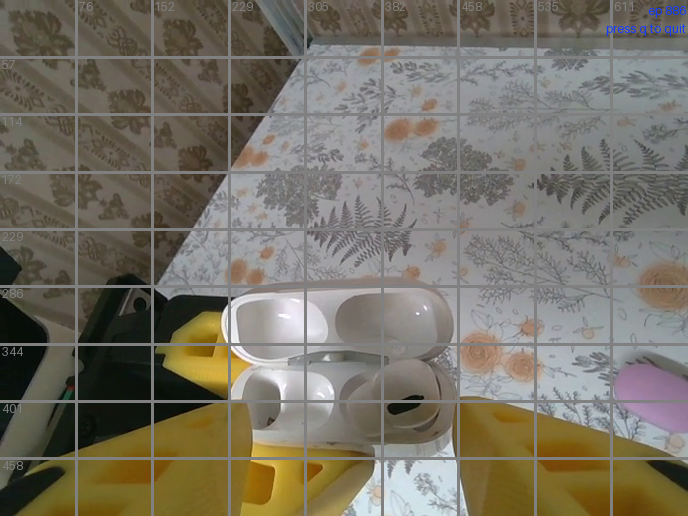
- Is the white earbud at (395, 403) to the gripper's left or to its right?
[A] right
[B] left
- A
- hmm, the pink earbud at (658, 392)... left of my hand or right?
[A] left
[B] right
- B
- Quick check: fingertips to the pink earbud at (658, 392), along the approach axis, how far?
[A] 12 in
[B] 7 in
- B
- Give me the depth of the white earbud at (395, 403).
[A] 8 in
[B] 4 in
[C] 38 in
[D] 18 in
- B
